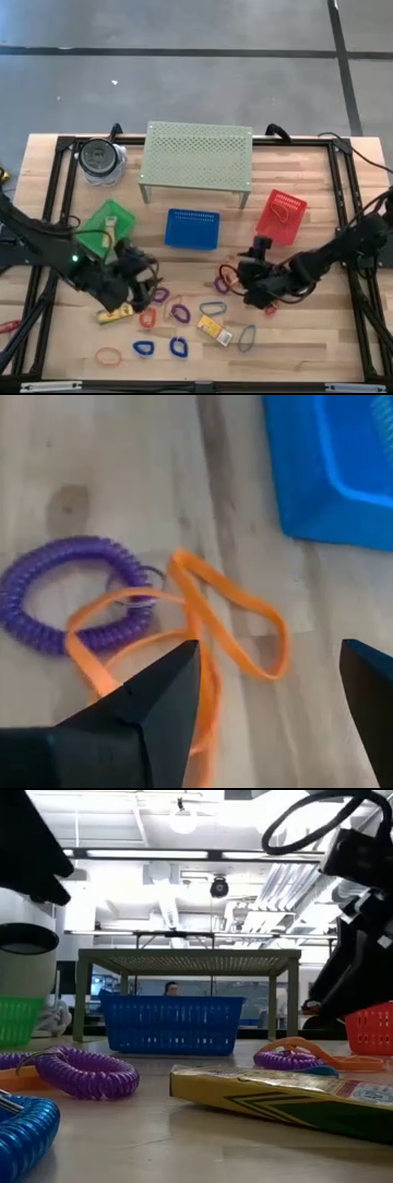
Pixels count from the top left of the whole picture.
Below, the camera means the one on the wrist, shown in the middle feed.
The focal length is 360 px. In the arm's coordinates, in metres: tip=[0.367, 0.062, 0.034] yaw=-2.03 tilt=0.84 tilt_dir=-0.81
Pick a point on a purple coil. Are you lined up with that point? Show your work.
Purple coil: pixel (74, 608)
Going straight down, the gripper lands at: (228, 677)
Offset right in the picture: about -0.064 m
Offset up in the picture: about 0.021 m
Picture right, in the arm's axes = (cos(yaw), sin(yaw)) = (cos(-2.03), sin(-2.03)) = (-0.443, -0.896)
Picture up, in the arm's axes = (-sin(yaw), cos(yaw)) = (0.896, -0.443)
Move = offset right * picture right + offset up * picture up = -0.064 * (-0.443, -0.896) + 0.021 * (0.896, -0.443) = (0.047, 0.048) m
New position = tip + move = (0.367, 0.062) + (0.047, 0.048) = (0.414, 0.110) m
Length of the move = sqrt(0.047^2 + 0.048^2) = 0.067 m
Lined up (within 0.02 m)? 0.067 >= 0.02, so no
